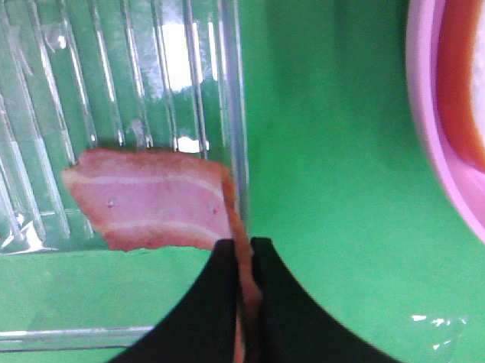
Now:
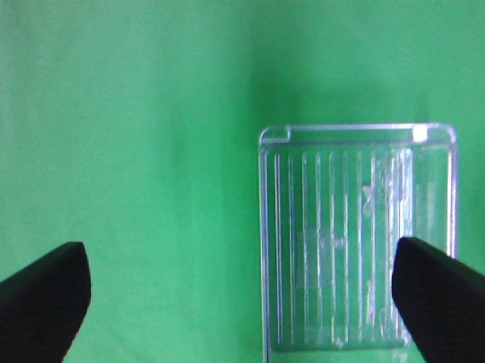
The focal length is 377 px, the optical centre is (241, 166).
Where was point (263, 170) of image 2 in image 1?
out of view
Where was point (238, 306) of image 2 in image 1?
out of view
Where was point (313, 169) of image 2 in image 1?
out of view
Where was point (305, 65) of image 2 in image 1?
out of view
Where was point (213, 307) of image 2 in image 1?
out of view
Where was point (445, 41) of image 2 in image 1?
out of view
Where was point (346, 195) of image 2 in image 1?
out of view
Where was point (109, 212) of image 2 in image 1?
out of view
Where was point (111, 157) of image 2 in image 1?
out of view
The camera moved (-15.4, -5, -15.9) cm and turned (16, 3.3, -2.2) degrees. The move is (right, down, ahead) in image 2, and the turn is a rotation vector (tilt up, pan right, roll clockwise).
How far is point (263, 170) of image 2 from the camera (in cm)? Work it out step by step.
In image 1: out of view, so can't triangulate
Depth by eye: about 29.4 cm
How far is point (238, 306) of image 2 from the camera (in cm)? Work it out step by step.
In image 1: out of view, so can't triangulate
Depth by eye: about 30.8 cm
